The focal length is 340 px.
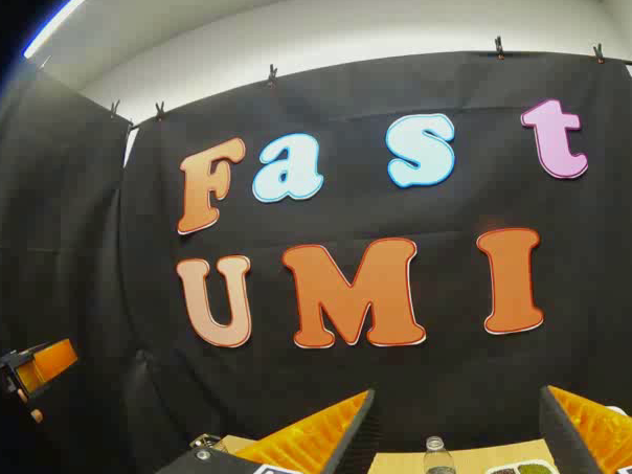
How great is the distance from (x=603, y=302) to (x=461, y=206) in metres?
0.501

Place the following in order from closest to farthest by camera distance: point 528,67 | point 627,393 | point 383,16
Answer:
point 627,393, point 528,67, point 383,16

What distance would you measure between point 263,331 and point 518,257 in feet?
2.379

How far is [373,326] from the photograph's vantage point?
2.672 feet

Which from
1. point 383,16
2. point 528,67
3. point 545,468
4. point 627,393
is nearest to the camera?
point 545,468

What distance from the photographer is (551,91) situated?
2.601 ft

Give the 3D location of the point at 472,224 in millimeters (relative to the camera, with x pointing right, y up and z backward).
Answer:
(394, 38, -786)

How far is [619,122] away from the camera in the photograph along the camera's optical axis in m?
0.690

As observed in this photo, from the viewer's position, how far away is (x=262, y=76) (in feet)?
4.099

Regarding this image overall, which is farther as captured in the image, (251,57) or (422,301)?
(251,57)

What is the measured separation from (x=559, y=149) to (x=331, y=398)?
1.032m

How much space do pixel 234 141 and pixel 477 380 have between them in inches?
42.84

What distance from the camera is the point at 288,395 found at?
864 mm

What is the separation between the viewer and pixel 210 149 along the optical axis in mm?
1084

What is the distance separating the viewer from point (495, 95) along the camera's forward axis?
847 mm

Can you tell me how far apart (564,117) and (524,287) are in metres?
0.618

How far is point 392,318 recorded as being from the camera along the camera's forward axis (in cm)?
79.8

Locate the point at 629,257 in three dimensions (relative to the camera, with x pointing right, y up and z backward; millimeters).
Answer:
(835, -62, -618)

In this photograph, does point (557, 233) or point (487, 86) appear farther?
point (487, 86)

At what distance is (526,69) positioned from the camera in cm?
84.0

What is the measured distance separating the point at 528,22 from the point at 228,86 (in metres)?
1.310

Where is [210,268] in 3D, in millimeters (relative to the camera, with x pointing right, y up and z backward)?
(-328, -99, -986)
